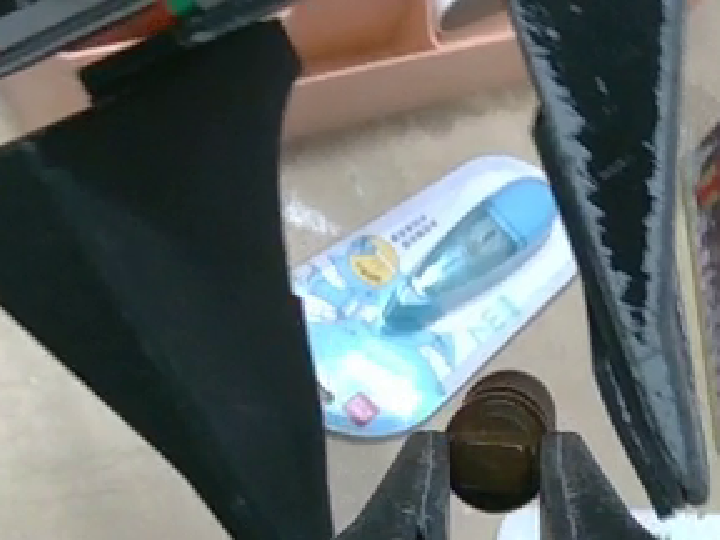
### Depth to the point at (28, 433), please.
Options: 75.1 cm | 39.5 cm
39.5 cm

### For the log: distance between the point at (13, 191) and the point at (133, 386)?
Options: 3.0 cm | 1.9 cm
3.0 cm

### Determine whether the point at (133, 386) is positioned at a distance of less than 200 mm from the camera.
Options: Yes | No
Yes

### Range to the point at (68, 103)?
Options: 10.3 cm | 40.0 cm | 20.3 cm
40.0 cm

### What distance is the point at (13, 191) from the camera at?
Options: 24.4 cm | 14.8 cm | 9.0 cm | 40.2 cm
14.8 cm

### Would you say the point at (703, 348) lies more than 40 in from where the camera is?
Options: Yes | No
No

